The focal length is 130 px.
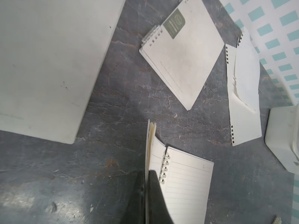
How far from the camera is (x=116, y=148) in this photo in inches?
7.43

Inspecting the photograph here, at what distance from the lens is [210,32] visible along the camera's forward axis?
30.9 cm

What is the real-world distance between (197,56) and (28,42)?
0.921 ft

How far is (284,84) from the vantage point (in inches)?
20.90

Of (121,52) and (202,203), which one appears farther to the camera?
(202,203)

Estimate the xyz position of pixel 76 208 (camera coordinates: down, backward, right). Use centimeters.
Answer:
(11.6, -16.0, -9.4)

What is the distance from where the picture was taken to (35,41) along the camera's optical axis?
134 mm

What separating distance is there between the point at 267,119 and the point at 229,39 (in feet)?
1.01

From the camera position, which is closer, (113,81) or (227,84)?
(113,81)

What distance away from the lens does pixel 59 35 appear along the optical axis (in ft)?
0.48

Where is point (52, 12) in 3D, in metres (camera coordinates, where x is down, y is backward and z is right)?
(-0.112, -0.143, -0.116)

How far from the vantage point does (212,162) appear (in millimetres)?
301

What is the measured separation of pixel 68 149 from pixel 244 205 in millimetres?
466

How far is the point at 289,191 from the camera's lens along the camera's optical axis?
53.7cm

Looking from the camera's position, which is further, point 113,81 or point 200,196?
point 200,196

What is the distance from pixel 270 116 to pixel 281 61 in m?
0.19

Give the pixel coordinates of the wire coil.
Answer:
[164, 166]

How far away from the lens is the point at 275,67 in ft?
1.59
